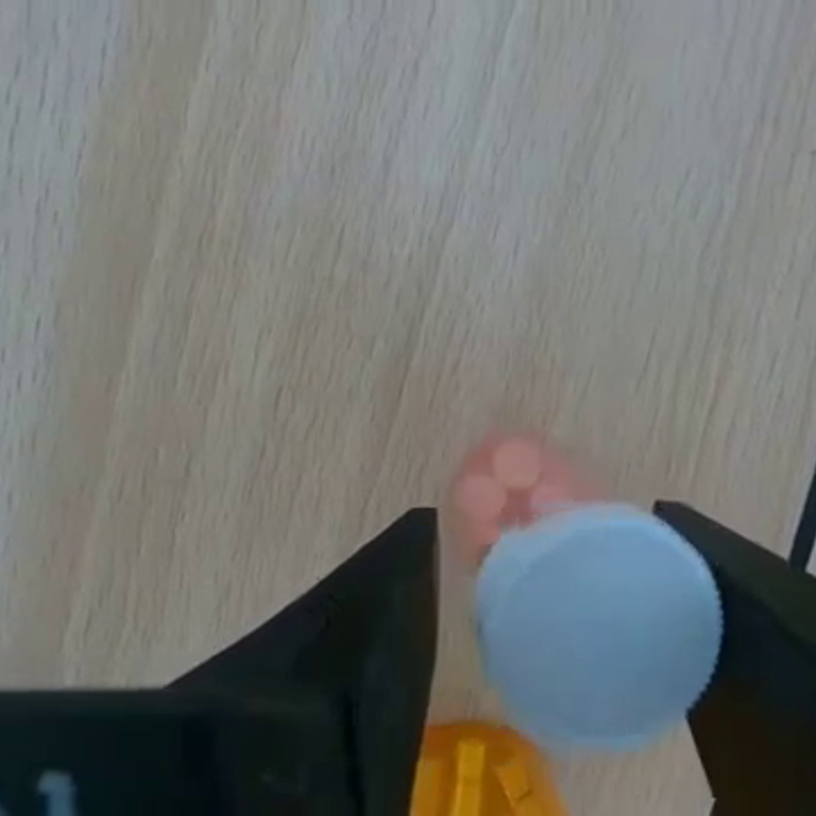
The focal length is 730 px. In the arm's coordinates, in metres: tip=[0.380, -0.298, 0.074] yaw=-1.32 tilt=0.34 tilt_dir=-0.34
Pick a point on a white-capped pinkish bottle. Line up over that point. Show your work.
White-capped pinkish bottle: pixel (601, 629)
Spot straight below the gripper: (545, 536)
Gap right in the picture ≈ -0.003 m
Gap up in the picture ≈ -0.002 m
Picture right, in the arm's axes = (cos(yaw), sin(yaw)) = (cos(-1.32), sin(-1.32)) = (0.248, -0.969)
Picture up, in the arm's axes = (-sin(yaw), cos(yaw)) = (0.969, 0.248)
Move = gap right * picture right + gap up * picture up = -0.003 * (0.248, -0.969) + (-0.002) * (0.969, 0.248) = (-0.003, 0.002) m
Goal = tip + move = (0.380, -0.298) + (-0.003, 0.002) = (0.377, -0.296) m
Distance to move = sqrt((-0.003)^2 + 0.002^2) = 0.004 m
Lined up to begin with (within 0.02 m)? 0.004 < 0.02, so yes
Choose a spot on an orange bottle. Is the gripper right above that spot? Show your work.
Orange bottle: pixel (477, 774)
Spot straight below the gripper: (545, 536)
Gap right in the picture ≈ -0.006 m
Gap up in the picture ≈ -0.049 m
Picture right, in the arm's axes = (cos(yaw), sin(yaw)) = (cos(-1.32), sin(-1.32)) = (0.248, -0.969)
Picture up, in the arm's axes = (-sin(yaw), cos(yaw)) = (0.969, 0.248)
Move = gap right * picture right + gap up * picture up = -0.006 * (0.248, -0.969) + (-0.049) * (0.969, 0.248) = (-0.049, -0.006) m
Goal = tip + move = (0.380, -0.298) + (-0.049, -0.006) = (0.331, -0.304) m
Distance to move = sqrt((-0.049)^2 + (-0.006)^2) = 0.049 m
Lined up (within 0.02 m)? 0.049 >= 0.02, so no
